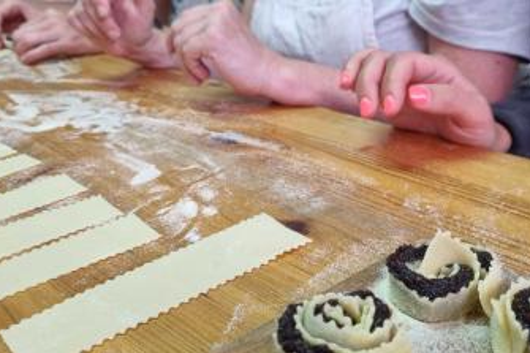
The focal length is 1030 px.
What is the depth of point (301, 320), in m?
0.509
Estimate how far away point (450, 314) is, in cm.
53.3
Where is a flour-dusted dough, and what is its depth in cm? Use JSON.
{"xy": [146, 293], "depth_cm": 55.5}
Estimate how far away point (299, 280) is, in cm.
56.9
